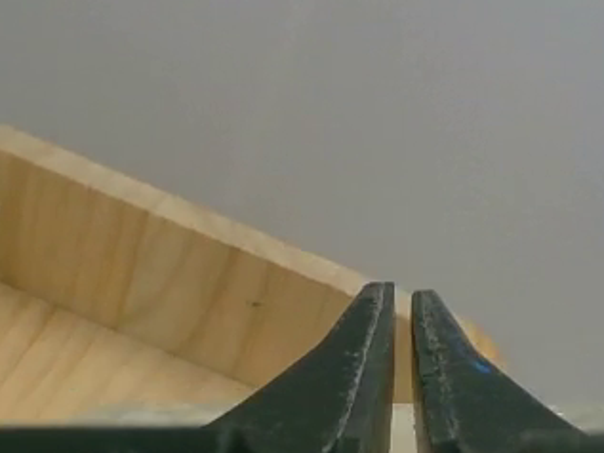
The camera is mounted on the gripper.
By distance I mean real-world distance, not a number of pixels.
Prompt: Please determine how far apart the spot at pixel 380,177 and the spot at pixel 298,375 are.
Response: 0.369 m

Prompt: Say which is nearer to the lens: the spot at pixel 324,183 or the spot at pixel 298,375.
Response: The spot at pixel 298,375

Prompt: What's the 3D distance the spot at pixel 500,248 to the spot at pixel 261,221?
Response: 0.186 m

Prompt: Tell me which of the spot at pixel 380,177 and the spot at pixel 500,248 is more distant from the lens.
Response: The spot at pixel 500,248

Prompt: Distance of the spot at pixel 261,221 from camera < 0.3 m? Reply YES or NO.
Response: NO

